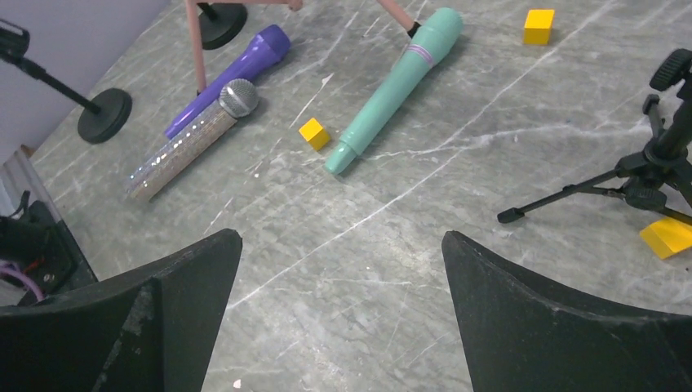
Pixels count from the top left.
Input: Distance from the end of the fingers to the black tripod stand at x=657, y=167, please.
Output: 0.230 metres
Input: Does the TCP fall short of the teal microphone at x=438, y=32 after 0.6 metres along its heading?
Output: no
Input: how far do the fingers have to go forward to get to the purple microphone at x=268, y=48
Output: 0.409 metres
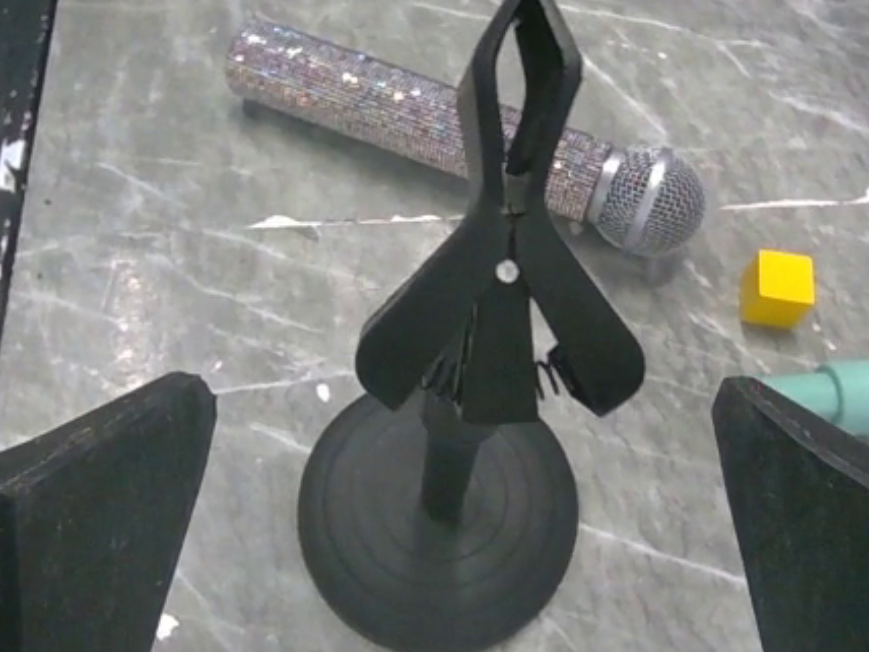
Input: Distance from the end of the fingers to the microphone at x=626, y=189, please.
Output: 0.251 metres
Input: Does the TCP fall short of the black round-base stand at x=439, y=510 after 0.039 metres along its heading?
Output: yes
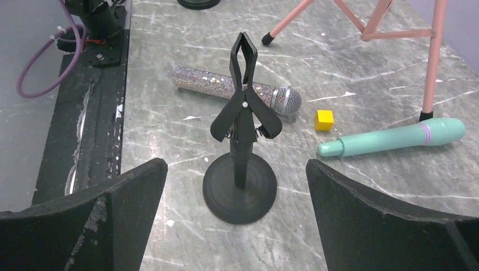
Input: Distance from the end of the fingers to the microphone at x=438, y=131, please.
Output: 0.389 metres
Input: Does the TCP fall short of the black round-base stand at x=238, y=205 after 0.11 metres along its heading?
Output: no
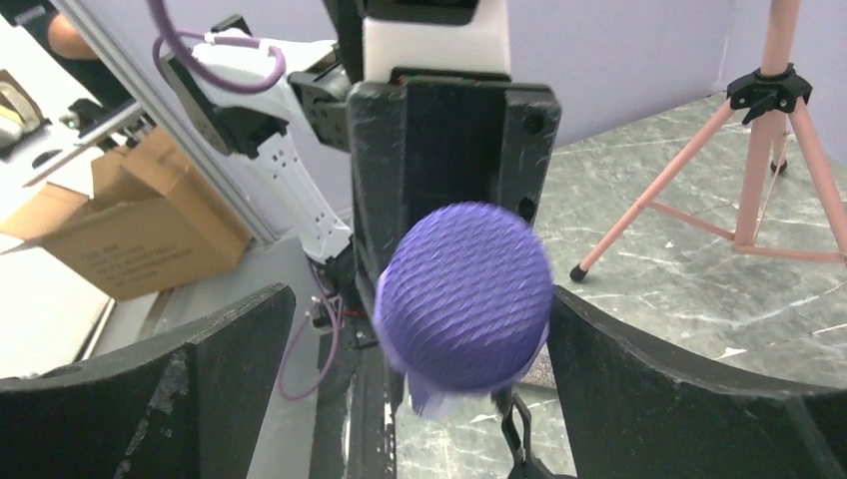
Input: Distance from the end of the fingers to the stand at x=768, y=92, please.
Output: 0.417 metres
